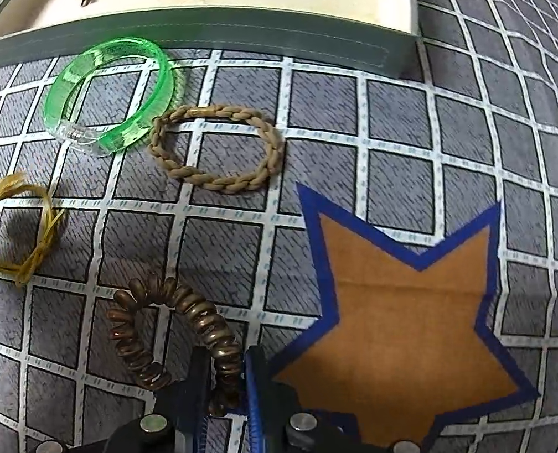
The distance from the camera to point (47, 402) is 12 cm.
In the real scene, point (508, 195) and point (29, 355) are separated by 27 cm, point to point.
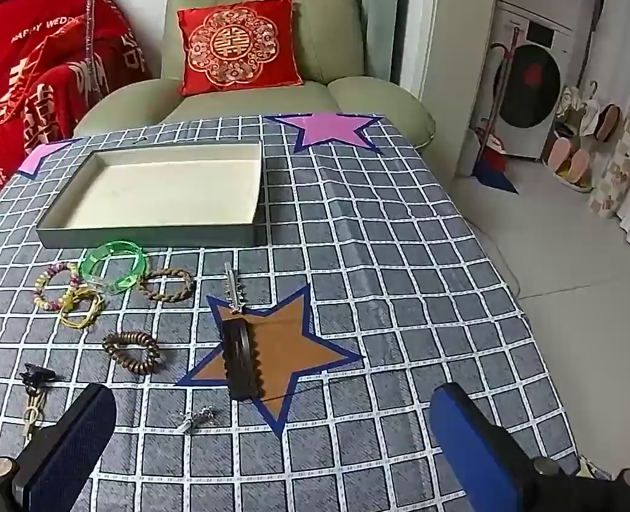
The distance from the camera to the dark comb clip at (242, 356) is 32 cm.
In the real scene, point (6, 31) and the dark comb clip at (242, 356) are separated by 189 cm, point to point.
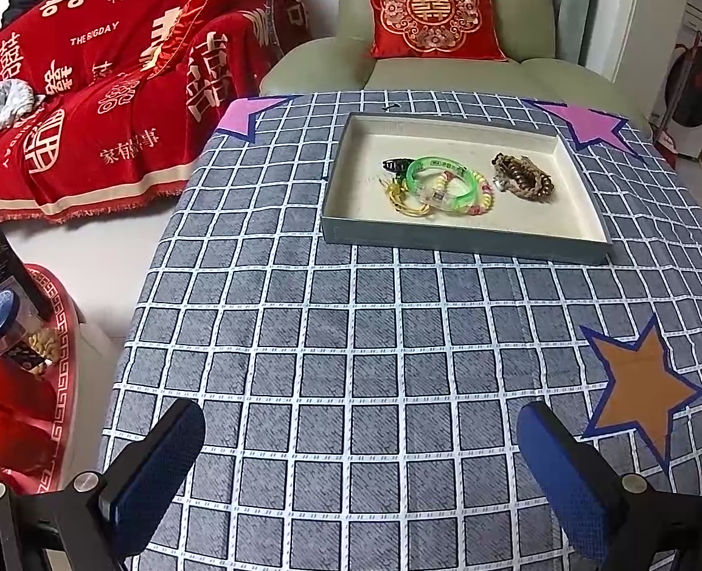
The distance from the camera to point (368, 385) is 27 cm.
In the real scene, point (56, 333) and the checked tablecloth at (355, 340) are separated by 62 cm, point to point.
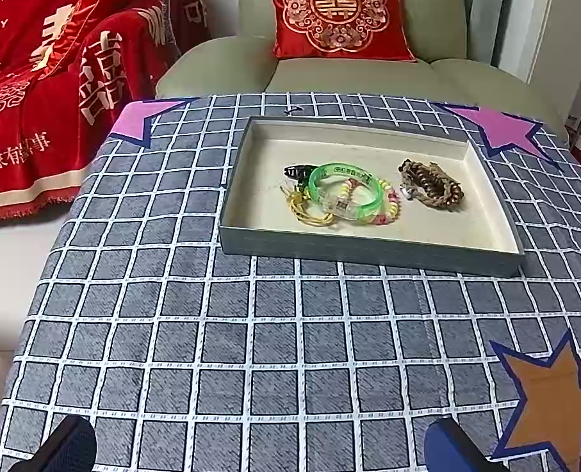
The distance from the camera to the grey tray at (366, 246) is 34 cm.
In the real scene, the checked worktop at (254, 367) and the grey tray at (366, 246) are separated by 14 cm, point to point.
